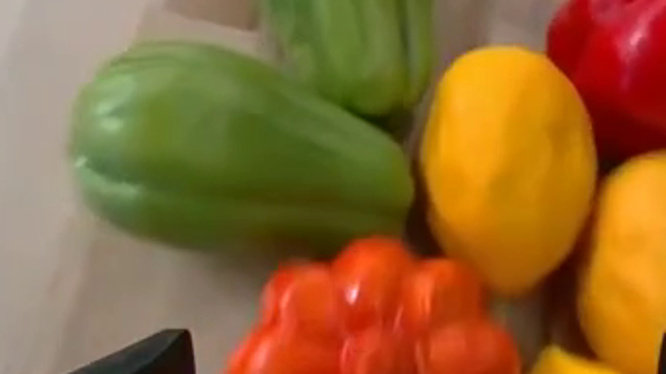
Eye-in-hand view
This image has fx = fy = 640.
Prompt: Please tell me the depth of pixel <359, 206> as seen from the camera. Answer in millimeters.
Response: Approximately 193 mm.

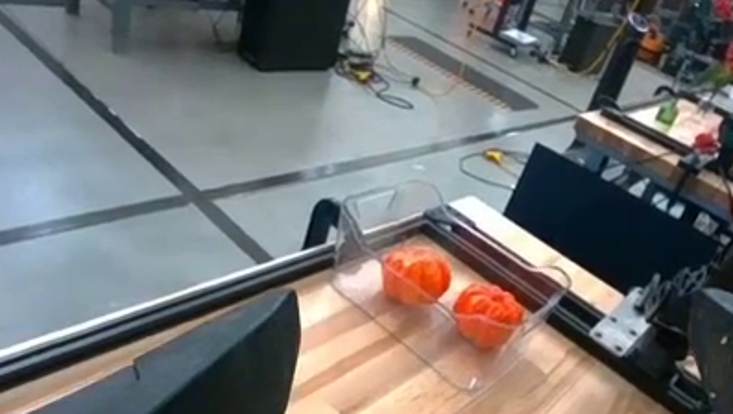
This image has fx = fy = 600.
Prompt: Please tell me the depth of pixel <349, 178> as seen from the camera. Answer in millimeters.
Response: Approximately 2903 mm.

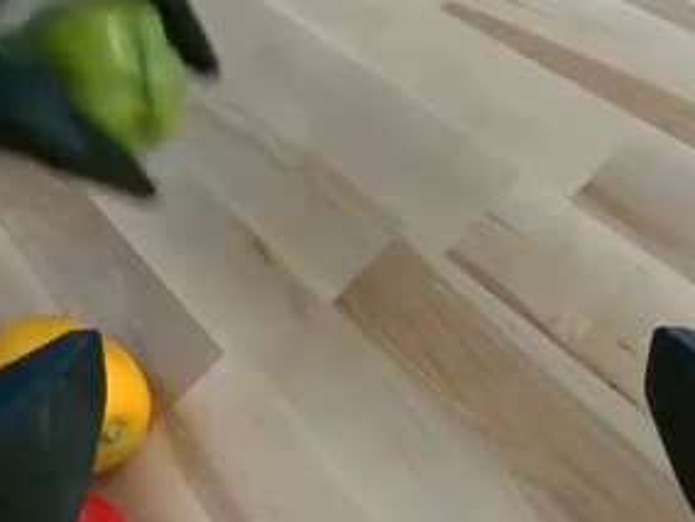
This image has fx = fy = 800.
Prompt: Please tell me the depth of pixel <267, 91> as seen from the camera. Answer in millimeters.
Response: Approximately 382 mm.

